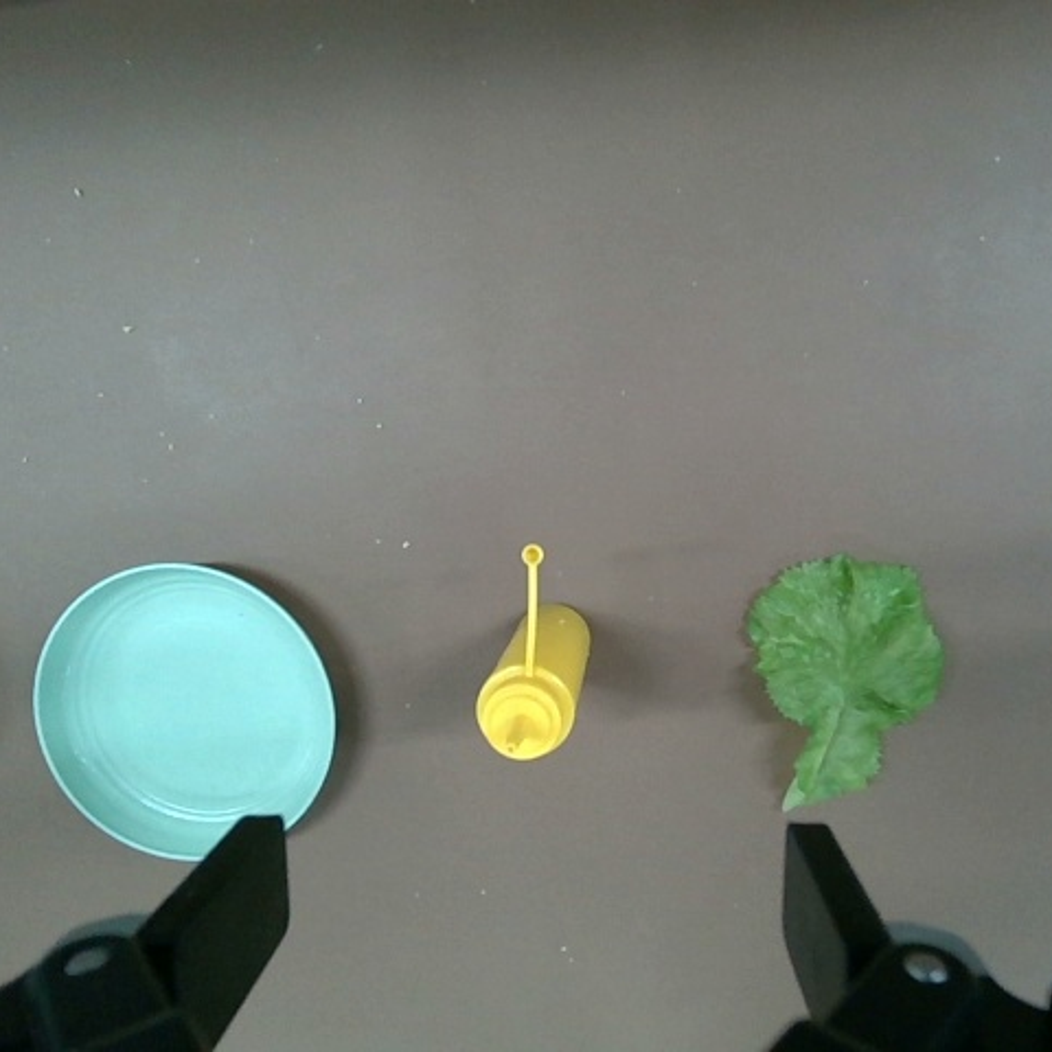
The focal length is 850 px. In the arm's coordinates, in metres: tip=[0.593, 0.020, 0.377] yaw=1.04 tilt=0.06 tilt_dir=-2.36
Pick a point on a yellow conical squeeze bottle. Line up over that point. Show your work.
Yellow conical squeeze bottle: pixel (529, 700)
Going straight down, the gripper lands at: (613, 563)
Error right in the picture ≈ -0.034 m
Error up in the picture ≈ -0.043 m
Picture right, in the arm's axes = (cos(yaw), sin(yaw)) = (cos(1.04), sin(1.04)) = (0.506, 0.862)
Picture up, in the arm's axes = (-sin(yaw), cos(yaw)) = (-0.862, 0.506)
Move = error right * picture right + error up * picture up = -0.034 * (0.506, 0.862) + (-0.043) * (-0.862, 0.506) = (0.020, -0.051) m
Target = tip + move = (0.593, 0.020) + (0.020, -0.051) = (0.613, -0.031) m
Distance to move = sqrt(0.020^2 + (-0.051)^2) = 0.055 m
Already lined up (within 0.02 m)? 0.055 >= 0.02, so no
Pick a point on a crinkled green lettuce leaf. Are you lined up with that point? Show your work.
Crinkled green lettuce leaf: pixel (849, 656)
Going straight down, the gripper lands at: (613, 563)
Error right in the picture ≈ 0.148 m
Error up in the picture ≈ -0.059 m
Picture right, in the arm's axes = (cos(yaw), sin(yaw)) = (cos(1.04), sin(1.04)) = (0.506, 0.862)
Picture up, in the arm's axes = (-sin(yaw), cos(yaw)) = (-0.862, 0.506)
Move = error right * picture right + error up * picture up = 0.148 * (0.506, 0.862) + (-0.059) * (-0.862, 0.506) = (0.126, 0.098) m
Target = tip + move = (0.593, 0.020) + (0.126, 0.098) = (0.719, 0.118) m
Distance to move = sqrt(0.126^2 + 0.098^2) = 0.160 m
Lined up (within 0.02 m)? 0.160 >= 0.02, so no
